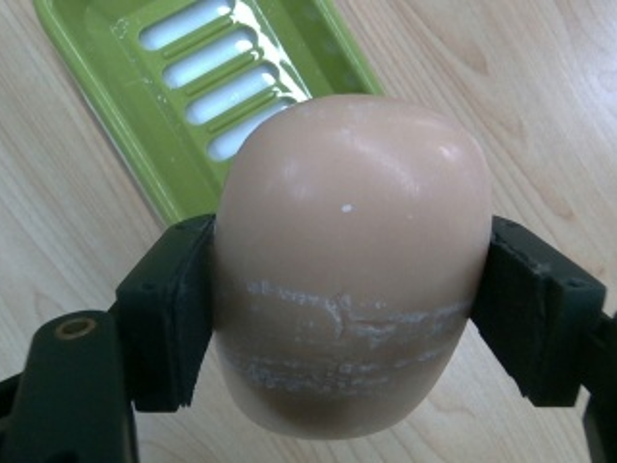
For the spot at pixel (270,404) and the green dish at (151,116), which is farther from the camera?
the green dish at (151,116)
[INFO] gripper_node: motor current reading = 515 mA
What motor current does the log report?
515 mA
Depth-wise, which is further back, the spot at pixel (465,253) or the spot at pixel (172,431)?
the spot at pixel (172,431)
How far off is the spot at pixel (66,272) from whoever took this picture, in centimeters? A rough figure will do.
about 18 cm
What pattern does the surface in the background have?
It has a light wood-grain pattern.
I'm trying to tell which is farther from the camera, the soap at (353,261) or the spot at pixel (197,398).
the spot at pixel (197,398)
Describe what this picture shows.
A black gripper holds a smooth, rounded tan object above a wood-grain surface, with a green slotted dish behind it.
